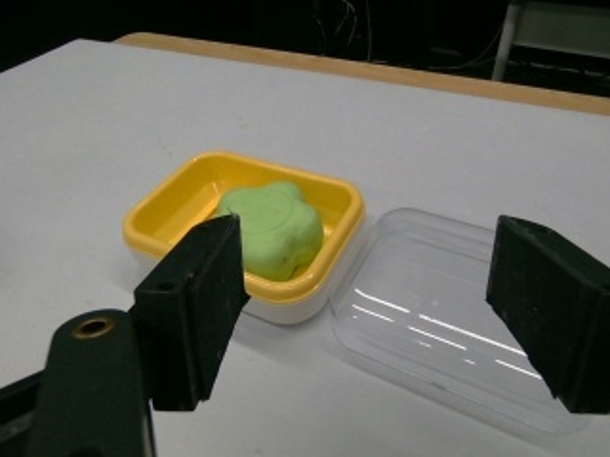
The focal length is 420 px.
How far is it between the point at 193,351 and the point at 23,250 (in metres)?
0.28

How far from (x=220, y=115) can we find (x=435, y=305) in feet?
0.92

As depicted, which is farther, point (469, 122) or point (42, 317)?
point (469, 122)

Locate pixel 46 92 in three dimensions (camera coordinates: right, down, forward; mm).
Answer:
(-285, -151, 475)

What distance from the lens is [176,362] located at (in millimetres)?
71

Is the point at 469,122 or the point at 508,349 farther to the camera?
the point at 469,122

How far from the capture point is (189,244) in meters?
0.09

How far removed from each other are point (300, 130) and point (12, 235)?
232 mm

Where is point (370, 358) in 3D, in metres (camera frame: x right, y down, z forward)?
(0.034, 0.066, 0.208)

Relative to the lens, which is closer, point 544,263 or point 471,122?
point 544,263

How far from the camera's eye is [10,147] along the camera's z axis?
39.6cm

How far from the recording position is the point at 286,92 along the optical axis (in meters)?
0.42

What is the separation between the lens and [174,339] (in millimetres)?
70

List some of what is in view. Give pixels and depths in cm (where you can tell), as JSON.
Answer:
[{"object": "yellow tray", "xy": [187, 210], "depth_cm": 28.4}, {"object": "clear lid", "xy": [443, 318]}]

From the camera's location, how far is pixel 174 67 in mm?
493

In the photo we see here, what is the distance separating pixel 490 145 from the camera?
325 mm

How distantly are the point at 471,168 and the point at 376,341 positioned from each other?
0.546 feet

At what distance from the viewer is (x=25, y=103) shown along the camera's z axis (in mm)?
459
